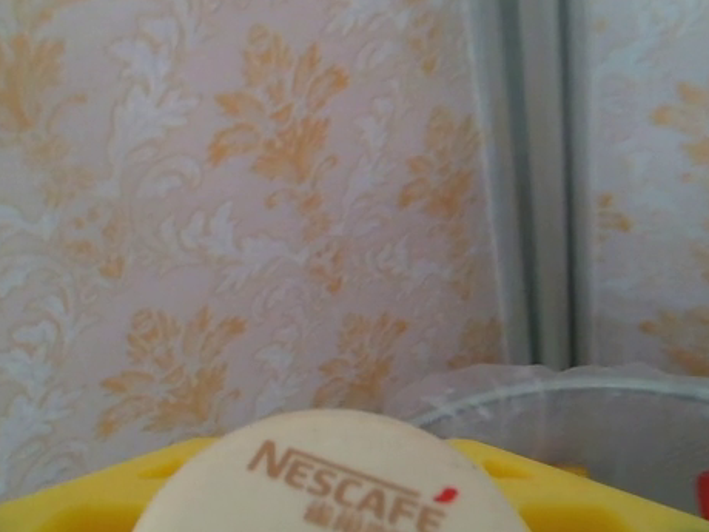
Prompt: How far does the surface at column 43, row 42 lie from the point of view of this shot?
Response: Maybe 14.1 centimeters.

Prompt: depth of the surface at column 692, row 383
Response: It's 23.1 centimeters away.

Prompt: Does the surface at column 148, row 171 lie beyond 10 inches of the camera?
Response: no

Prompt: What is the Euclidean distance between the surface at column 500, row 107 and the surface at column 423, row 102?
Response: Best guess: 4.3 centimeters.

